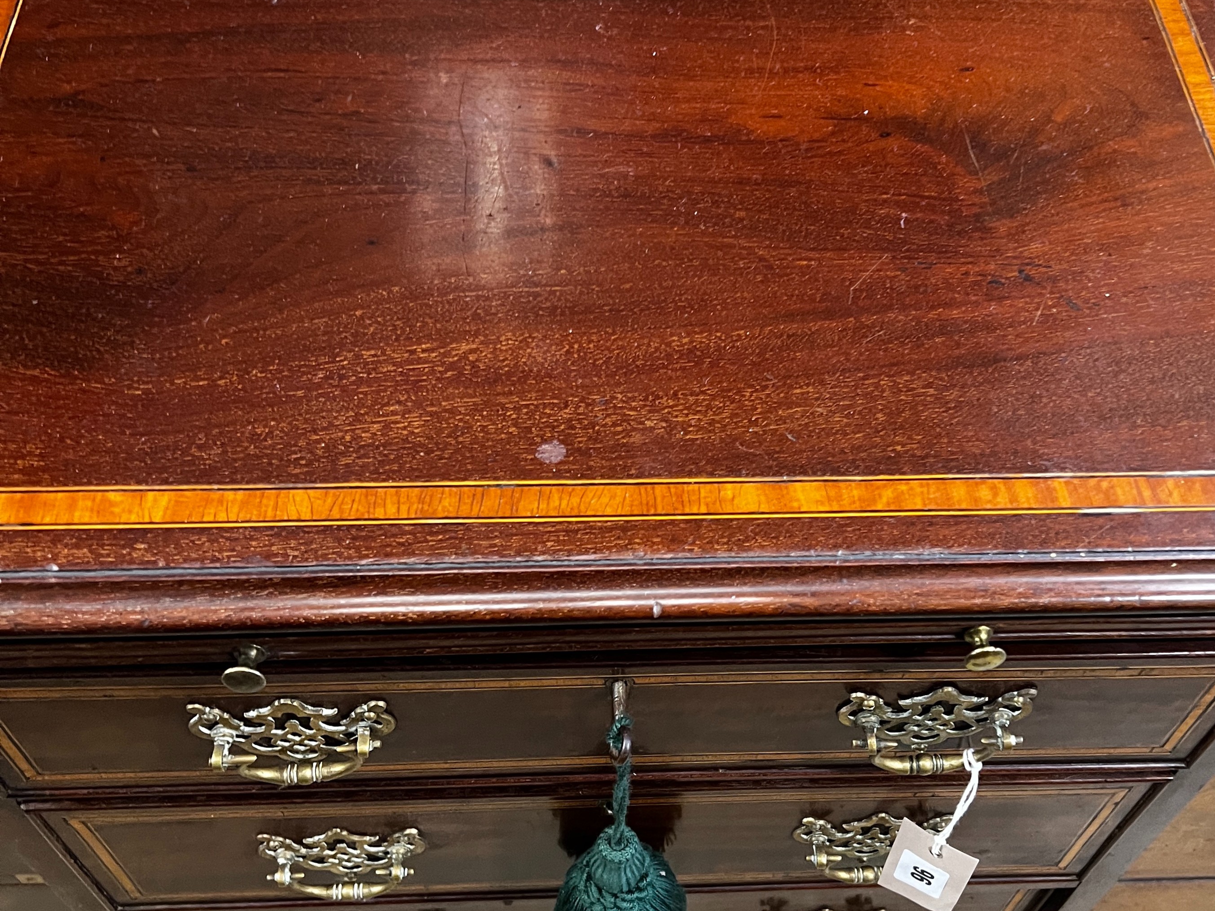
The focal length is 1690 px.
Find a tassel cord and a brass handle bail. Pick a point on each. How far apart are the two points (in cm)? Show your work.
Tassel cord: pixel (622, 768), depth ≈ 86.9 cm
Brass handle bail: pixel (291, 739), depth ≈ 87.0 cm
Gap in the image plane ≈ 17.1 cm
Depth gap = 87.0 - 86.9 = 0.1 cm
Distance = √(gap in the image plane² + depth gap²) = √(17.1² + 0.1²) = 17.1 cm
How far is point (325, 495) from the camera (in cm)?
79.4
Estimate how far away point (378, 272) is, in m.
0.865
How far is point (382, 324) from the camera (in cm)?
84.8
